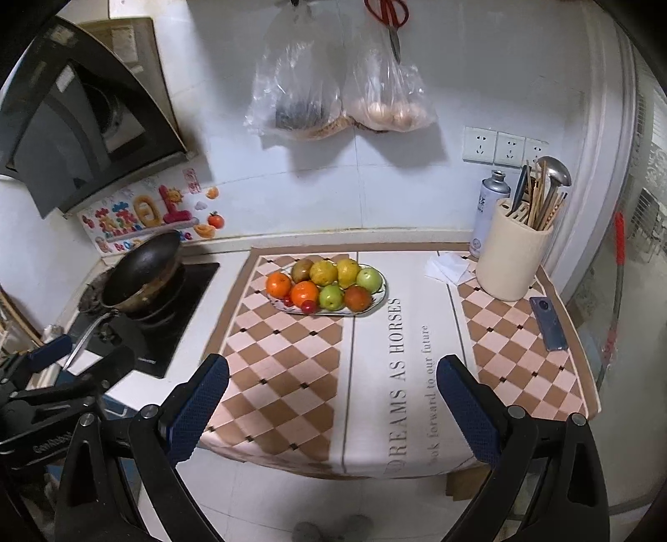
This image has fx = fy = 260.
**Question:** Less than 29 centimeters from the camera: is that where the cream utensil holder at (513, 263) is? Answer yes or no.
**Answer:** No.

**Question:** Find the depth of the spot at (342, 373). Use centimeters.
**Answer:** Approximately 46.5 centimeters.

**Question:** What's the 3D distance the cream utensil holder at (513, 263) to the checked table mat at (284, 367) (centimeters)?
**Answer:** Approximately 52.8 centimeters.

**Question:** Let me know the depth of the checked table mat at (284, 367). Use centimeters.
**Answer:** Approximately 48.8 centimeters.

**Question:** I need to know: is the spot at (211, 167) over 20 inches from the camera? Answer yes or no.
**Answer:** Yes.

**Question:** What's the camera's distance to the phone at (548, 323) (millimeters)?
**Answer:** Approximately 443 millimeters.

